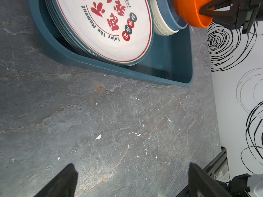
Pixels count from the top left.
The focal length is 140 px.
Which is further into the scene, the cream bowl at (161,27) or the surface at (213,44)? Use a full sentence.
When the cream bowl at (161,27) and the surface at (213,44) are compared by camera distance, the farther is the surface at (213,44).
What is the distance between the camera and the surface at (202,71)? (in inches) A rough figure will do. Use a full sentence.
The surface at (202,71) has a depth from the camera of 23 inches.
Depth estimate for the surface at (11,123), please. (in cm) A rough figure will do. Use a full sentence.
The camera sees the surface at (11,123) at a depth of 17 centimetres.
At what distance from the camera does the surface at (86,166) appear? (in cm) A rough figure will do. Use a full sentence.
The distance between the lens and the surface at (86,166) is 22 centimetres.
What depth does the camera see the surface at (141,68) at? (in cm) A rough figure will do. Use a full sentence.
Measured from the camera, the surface at (141,68) is 32 centimetres away.
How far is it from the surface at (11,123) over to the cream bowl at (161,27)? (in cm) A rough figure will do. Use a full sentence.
The direct distance between the surface at (11,123) and the cream bowl at (161,27) works out to 31 centimetres.
